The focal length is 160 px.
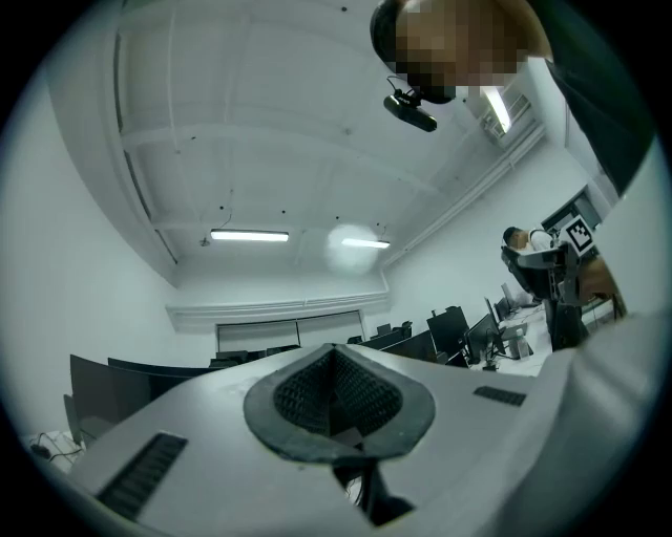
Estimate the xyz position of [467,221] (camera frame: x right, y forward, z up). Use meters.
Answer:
(2.851, 2.739, 0.978)

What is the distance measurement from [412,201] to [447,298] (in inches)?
91.67

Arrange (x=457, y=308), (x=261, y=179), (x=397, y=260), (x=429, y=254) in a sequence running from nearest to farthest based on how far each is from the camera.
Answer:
1. (x=457, y=308)
2. (x=261, y=179)
3. (x=429, y=254)
4. (x=397, y=260)

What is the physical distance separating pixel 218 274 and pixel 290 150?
9.501ft

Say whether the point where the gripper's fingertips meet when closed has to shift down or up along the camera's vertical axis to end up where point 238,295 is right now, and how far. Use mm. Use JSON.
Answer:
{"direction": "down", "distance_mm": 546}

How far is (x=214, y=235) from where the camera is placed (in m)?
1.986

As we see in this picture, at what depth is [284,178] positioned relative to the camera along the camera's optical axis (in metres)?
2.172

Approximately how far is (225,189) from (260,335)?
117.96 inches

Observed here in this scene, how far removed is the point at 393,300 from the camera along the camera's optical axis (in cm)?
450.6

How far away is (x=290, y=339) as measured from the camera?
3.446 m

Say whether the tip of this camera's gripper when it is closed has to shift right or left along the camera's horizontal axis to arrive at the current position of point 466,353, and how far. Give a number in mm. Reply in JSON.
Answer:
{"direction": "right", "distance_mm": 1151}

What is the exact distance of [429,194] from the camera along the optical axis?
3.041 metres

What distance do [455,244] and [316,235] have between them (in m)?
3.121

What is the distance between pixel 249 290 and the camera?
3201mm

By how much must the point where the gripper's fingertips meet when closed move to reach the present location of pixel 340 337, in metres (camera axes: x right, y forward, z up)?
(0.153, 3.838, -1.784)

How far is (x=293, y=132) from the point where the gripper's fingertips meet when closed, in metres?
2.286

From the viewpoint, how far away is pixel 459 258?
2924 mm

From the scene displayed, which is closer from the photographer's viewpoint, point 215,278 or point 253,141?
point 253,141

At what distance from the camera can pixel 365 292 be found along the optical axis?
169.98 inches

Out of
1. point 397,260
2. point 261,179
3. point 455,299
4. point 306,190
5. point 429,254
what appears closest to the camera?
point 261,179

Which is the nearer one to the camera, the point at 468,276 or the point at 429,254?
the point at 468,276

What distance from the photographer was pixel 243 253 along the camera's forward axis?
132.97 inches

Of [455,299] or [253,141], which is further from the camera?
[455,299]

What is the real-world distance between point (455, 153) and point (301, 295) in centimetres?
436.8

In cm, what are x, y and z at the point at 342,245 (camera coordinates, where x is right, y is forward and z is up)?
(21.3, 407.2, 55.7)

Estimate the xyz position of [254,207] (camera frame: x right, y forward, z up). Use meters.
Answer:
(-1.366, 2.448, 1.033)

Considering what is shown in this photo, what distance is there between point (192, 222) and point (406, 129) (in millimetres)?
3814
